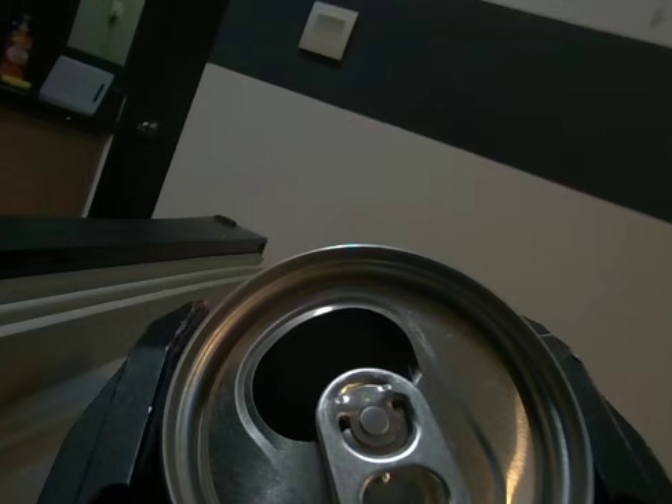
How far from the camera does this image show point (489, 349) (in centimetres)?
7.7

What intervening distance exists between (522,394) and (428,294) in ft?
0.059

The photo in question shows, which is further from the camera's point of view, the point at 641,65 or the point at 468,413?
the point at 641,65

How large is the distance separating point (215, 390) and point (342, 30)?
1.098 m

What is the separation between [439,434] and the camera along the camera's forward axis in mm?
68

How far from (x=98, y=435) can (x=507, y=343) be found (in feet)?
0.178

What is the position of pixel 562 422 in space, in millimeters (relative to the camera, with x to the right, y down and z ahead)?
(29, 22, 72)

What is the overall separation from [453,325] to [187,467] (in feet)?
0.131

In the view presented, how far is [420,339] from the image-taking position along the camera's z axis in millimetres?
76

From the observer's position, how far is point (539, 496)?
0.068 meters

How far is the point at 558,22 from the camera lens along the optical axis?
945 millimetres

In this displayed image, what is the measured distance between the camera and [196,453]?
0.221ft

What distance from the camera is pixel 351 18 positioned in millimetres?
1068

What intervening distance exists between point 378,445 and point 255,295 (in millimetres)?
26

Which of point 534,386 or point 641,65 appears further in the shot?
point 641,65

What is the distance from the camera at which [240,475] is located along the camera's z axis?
0.067 m

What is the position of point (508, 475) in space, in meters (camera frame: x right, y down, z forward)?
(0.021, 0.028, 0.069)

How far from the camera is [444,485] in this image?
0.218ft

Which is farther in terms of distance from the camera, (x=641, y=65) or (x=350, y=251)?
(x=641, y=65)

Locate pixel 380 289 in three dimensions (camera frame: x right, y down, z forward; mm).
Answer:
(6, 6, 81)
